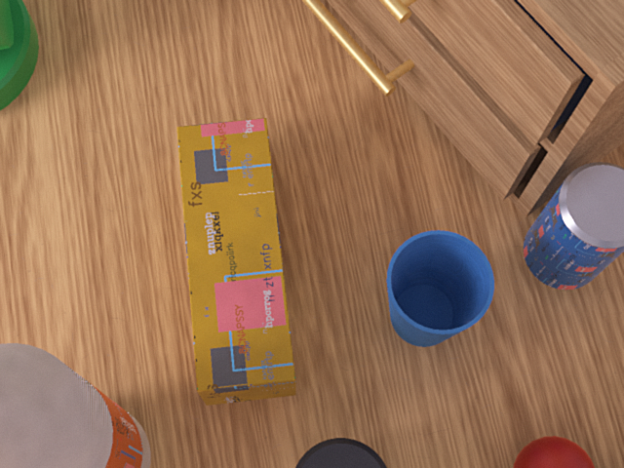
The depth offset of the cup at (438, 287) relative to the can at (578, 228) is 10cm.
The distance separating the surface at (398, 68) and the can at (578, 228) is roughly 20cm.
The camera is separated from the surface at (591, 266) by 70cm.
